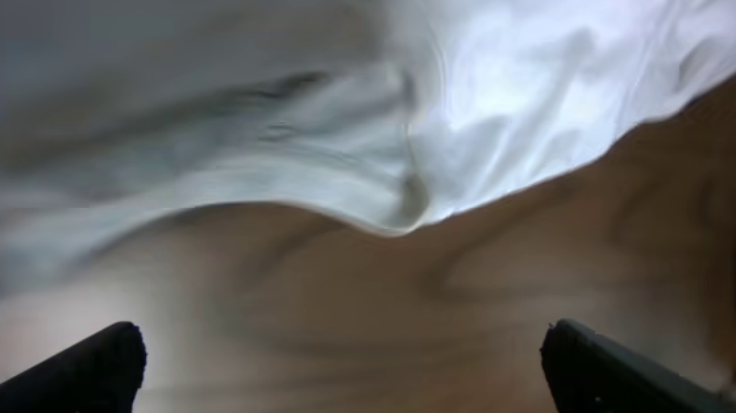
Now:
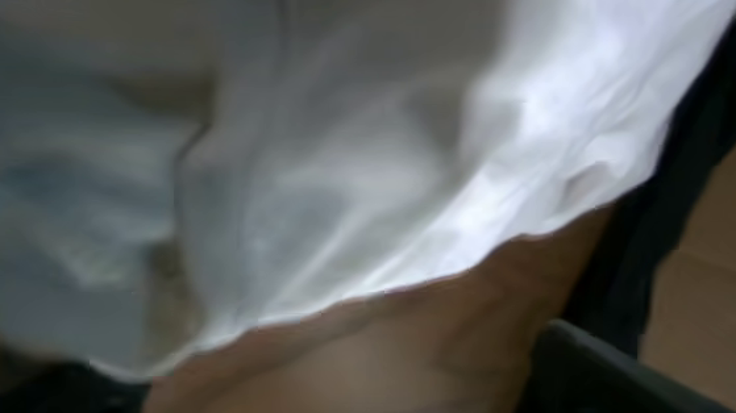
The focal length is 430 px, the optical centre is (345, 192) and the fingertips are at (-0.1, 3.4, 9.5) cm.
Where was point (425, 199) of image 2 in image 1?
[537, 113]
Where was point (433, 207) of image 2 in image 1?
[548, 115]
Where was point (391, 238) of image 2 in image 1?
[527, 142]
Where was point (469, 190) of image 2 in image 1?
[570, 96]
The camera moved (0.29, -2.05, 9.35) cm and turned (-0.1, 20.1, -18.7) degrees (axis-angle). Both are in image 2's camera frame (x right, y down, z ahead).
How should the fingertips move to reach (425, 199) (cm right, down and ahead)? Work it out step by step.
Same point in image 1: (537, 113)
Lens distortion: small
Without the rotation = (537, 113) rotated by (0.1, -20.1, 18.7) degrees = (391, 156)
Parallax in y = 156 − 199 = -43 px
Pixels from centre = 156 − 192 = -36 px
Depth = (focal length × move down − pixels from centre × move ahead) / parallax = (430 × (-2.05) − (-36) × 9.35) / (-43) = (-881.5 − (-336.6)) / (-43) = -544.9 / (-43) = 12.7 cm
Right of the camera = (x − centre x) × depth / focal length = (425 − 345) × 12.7 / 430 = 2.4 cm
Down from the camera = (y − centre y) × depth / focal length = (199 − 192) × 12.7 / 430 = 0.2 cm
Offset = (right, down, depth) − fingertips = (2.4, 0.2, 12.7) − (-0.1, 3.4, 9.5) = (2.5, -3.2, 3.2) cm
Between the fingers? no
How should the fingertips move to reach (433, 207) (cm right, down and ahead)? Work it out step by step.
Same point in image 1: (548, 115)
Lens distortion: small
Without the rotation = (548, 115) rotated by (0.1, -20.1, 18.7) degrees = (398, 161)
Parallax in y = 161 − 207 = -46 px
Pixels from centre = 161 − 192 = -31 px
Depth = (focal length × move down − pixels from centre × move ahead) / parallax = (430 × (-2.05) − (-31) × 9.35) / (-46) = (-881.5 − (-289.85)) / (-46) = -591.65 / (-46) = 12.9 cm
Right of the camera = (x − centre x) × depth / focal length = (433 − 345) × 12.9 / 430 = 2.6 cm
Down from the camera = (y − centre y) × depth / focal length = (207 − 192) × 12.9 / 430 = 0.5 cm
Offset = (right, down, depth) − fingertips = (2.6, 0.5, 12.9) − (-0.1, 3.4, 9.5) = (2.7, -2.9, 3.4) cm
Between the fingers? no
